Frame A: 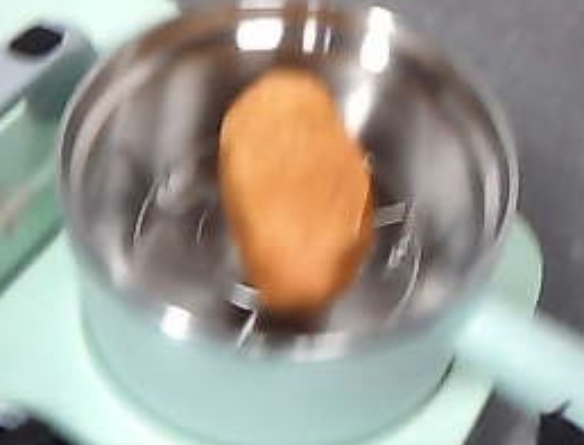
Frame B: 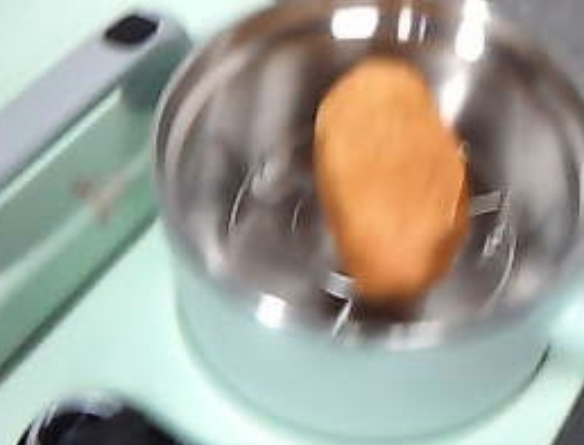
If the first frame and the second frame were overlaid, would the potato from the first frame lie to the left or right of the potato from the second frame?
left
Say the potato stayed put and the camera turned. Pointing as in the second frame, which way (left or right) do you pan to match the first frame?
right
